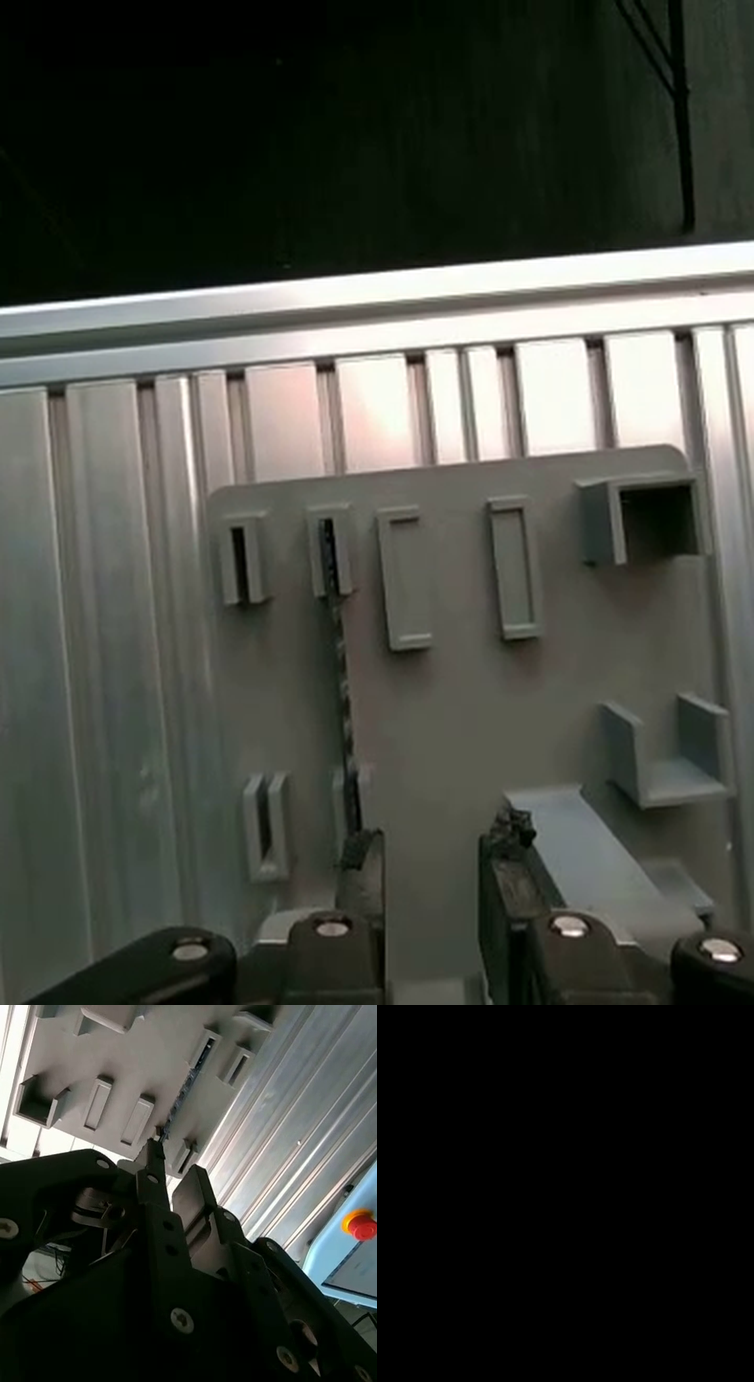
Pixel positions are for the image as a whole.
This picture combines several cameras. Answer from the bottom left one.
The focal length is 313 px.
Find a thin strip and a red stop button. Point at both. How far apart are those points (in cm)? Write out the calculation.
Thin strip: at (178, 1102), depth ≈ 33.1 cm
Red stop button: at (363, 1226), depth ≈ 34.9 cm
Difference in the image plane ≈ 25.0 cm
Depth difference = 34.9 − 33.1 = 1.8 cm
Total distance = √(difference in the image plane² + depth difference²) = √(25.0² + 1.8²) = 25.1 cm
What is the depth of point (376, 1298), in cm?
44.3
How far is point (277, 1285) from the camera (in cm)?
11.3
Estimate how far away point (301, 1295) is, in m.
0.105
